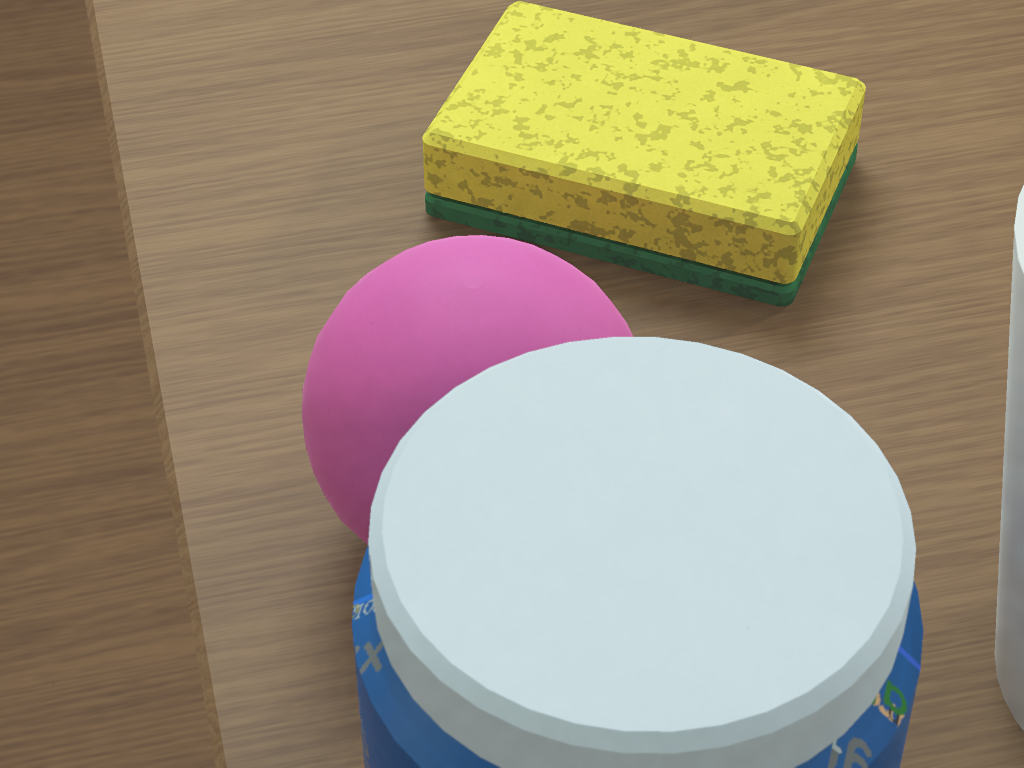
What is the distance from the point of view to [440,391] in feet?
1.285

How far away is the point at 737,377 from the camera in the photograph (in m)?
0.327

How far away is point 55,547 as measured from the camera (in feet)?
4.410

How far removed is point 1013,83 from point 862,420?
12.6 cm

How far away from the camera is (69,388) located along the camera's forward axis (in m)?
1.439

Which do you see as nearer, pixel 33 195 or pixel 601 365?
pixel 601 365

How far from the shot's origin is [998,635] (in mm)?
413

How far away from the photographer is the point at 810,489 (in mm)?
312

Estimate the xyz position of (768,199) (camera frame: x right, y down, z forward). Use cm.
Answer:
(5.6, -4.0, 48.1)

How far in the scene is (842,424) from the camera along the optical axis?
12.62 inches

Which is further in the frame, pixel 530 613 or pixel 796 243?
pixel 796 243

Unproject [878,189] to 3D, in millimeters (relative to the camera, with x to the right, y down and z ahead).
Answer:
(86, -46, 520)

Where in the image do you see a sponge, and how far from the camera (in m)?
[645, 151], 0.493 m

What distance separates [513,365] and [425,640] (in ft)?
0.173

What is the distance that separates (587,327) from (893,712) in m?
0.118

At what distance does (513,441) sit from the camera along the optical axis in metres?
0.319

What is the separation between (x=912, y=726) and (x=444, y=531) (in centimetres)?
14.2

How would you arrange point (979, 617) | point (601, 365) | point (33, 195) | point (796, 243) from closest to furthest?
point (601, 365) < point (979, 617) < point (796, 243) < point (33, 195)
